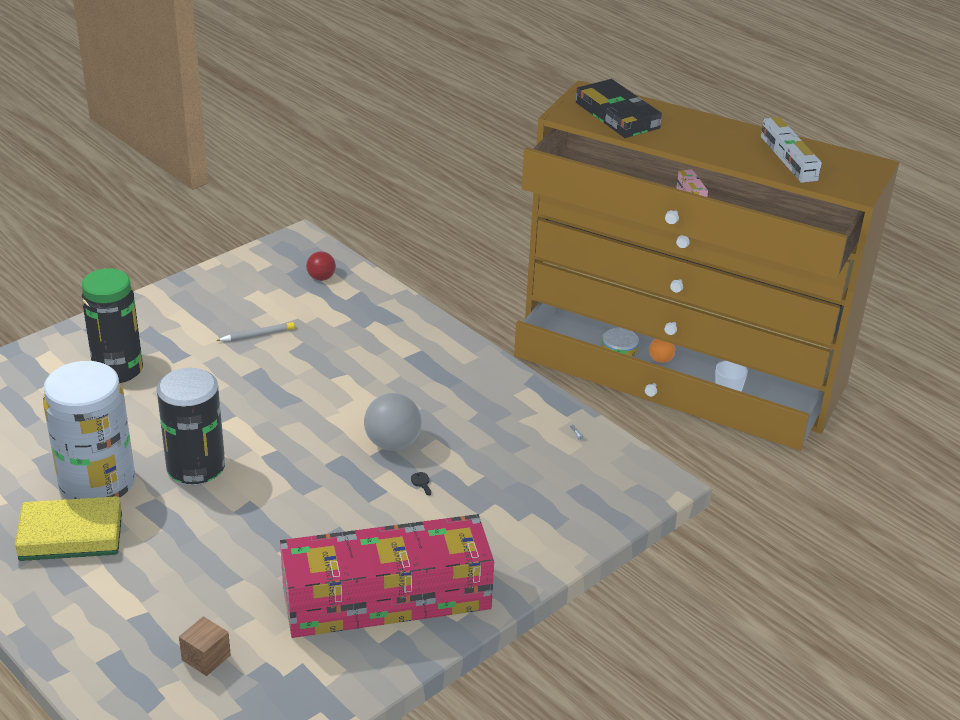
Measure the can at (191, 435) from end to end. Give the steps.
True size ≈ 13.3 cm
Endpoints: (185, 368), (196, 484)
Size in the image = √((196 - 185)² + (484 - 368)²) = 117 px
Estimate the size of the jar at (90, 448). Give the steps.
True size ≈ 15.0 cm
Endpoints: (78, 361), (97, 497)
Size in the image = √((97 - 78)² + (497 - 361)²) = 137 px
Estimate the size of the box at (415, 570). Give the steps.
True size ≈ 21.0 cm
Endpoints: (283, 589), (493, 559)
Size in the image = √((493 - 283)² + (589 - 559)²) = 212 px
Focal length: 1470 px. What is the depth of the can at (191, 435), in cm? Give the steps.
Depth = focal length · true size / size in the image = 1470 · 13.3 / 117 = 167.1 cm
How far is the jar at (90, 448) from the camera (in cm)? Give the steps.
Depth = focal length · true size / size in the image = 1470 · 15.0 / 137 = 160.9 cm
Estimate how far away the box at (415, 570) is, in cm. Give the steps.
Depth = focal length · true size / size in the image = 1470 · 21.0 / 212 = 145.6 cm
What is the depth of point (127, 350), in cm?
176.7
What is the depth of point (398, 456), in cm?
170.4
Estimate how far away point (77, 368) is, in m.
1.580
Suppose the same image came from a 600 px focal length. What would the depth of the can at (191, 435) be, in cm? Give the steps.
Depth = focal length · true size / size in the image = 600 · 13.3 / 117 = 68.2 cm
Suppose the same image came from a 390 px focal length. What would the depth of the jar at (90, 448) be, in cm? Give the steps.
Depth = focal length · true size / size in the image = 390 · 15.0 / 137 = 42.7 cm
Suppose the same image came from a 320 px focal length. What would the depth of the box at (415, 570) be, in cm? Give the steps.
Depth = focal length · true size / size in the image = 320 · 21.0 / 212 = 31.7 cm
